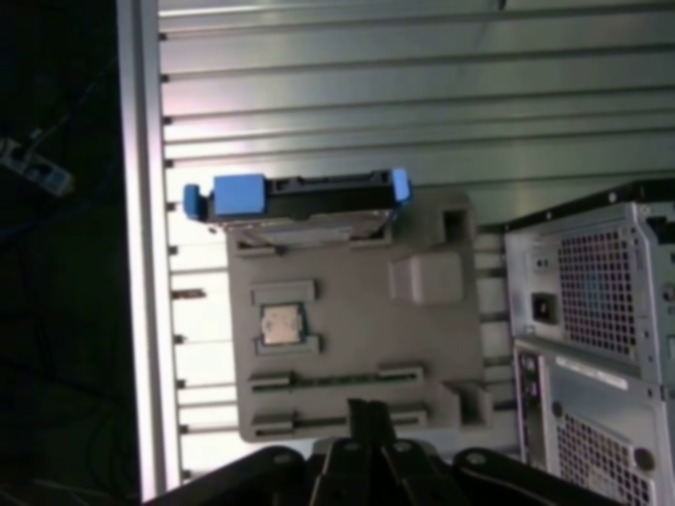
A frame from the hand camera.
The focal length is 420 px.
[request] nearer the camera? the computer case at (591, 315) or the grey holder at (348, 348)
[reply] computer case
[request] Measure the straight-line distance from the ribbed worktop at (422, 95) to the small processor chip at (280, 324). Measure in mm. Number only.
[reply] 245
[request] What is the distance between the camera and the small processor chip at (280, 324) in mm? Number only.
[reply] 356
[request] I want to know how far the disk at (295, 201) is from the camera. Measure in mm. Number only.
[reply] 221
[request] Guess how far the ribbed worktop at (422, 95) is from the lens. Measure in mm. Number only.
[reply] 384
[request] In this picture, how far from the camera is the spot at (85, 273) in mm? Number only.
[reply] 1173
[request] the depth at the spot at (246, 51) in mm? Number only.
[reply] 384
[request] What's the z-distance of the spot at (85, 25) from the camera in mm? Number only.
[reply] 1224
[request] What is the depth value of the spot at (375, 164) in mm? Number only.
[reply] 381
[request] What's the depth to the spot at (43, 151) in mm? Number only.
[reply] 1199
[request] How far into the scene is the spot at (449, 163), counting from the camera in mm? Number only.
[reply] 382
